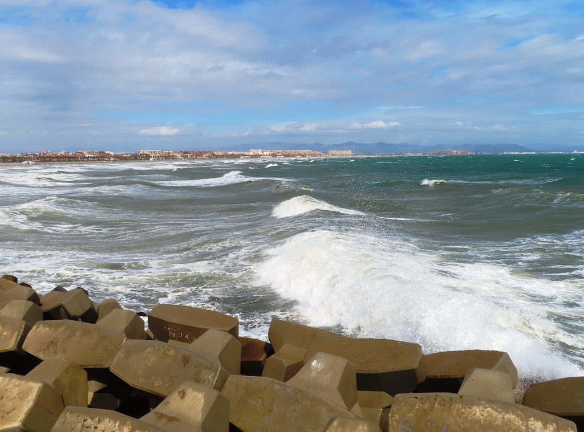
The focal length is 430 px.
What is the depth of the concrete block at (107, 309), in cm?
509.0
